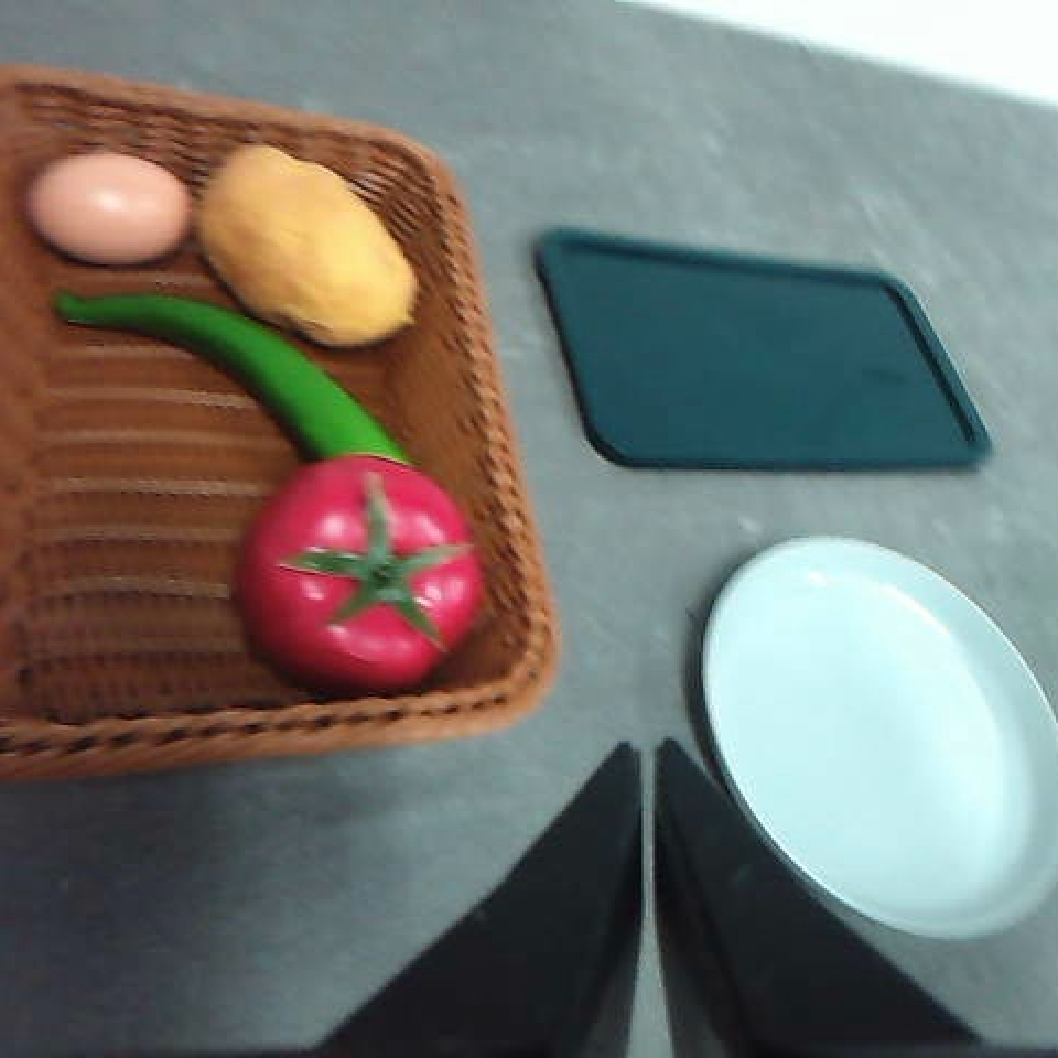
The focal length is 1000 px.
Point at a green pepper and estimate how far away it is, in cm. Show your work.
Position in the image: (247, 369)
Edge pixels: (116, 296), (404, 455)
Size in the image = sqrt((404 - 116)^2 + (455 - 296)^2) = 329 px
True size ≈ 13.1 cm
Distance = focal length * true size / size in the image = 1000 * 13.1 / 329 = 39.8 cm
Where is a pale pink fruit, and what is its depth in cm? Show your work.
Position in the image: (111, 206)
Edge pixels: (109, 153), (109, 265)
Size in the image = 265 - 153 = 112 px
True size ≈ 4.3 cm
Distance = focal length * true size / size in the image = 1000 * 4.3 / 112 = 38.4 cm
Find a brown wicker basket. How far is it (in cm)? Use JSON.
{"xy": [497, 580], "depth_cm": 36.2}
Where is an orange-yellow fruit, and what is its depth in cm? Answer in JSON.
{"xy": [307, 241], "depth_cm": 39.8}
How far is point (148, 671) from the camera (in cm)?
33.7
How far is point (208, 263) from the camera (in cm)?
43.3
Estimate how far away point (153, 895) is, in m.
0.31
